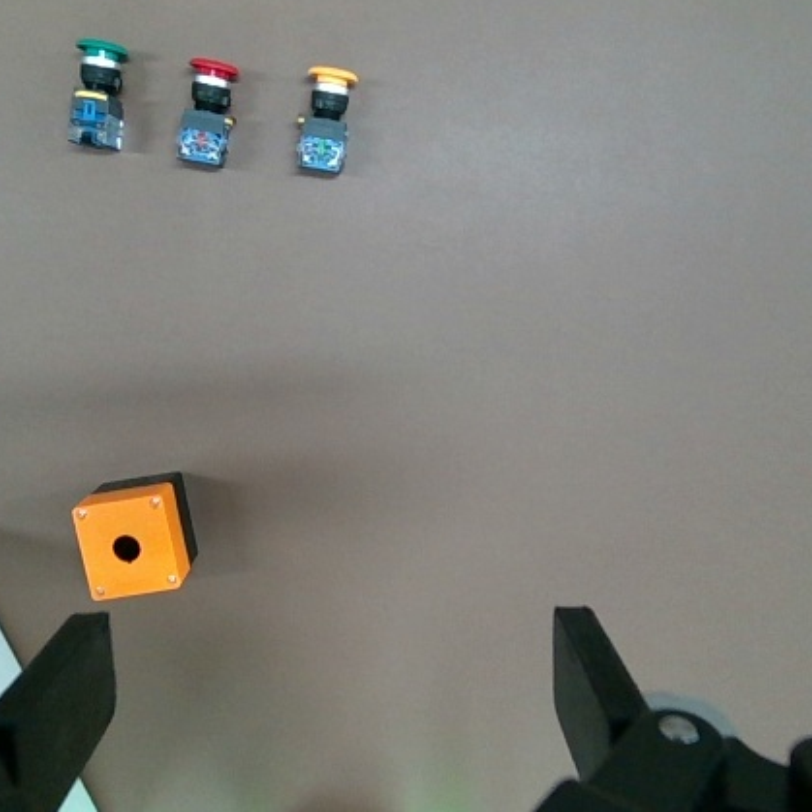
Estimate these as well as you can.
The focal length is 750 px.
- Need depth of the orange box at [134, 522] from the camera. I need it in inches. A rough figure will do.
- 23 in
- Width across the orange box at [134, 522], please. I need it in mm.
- 88 mm
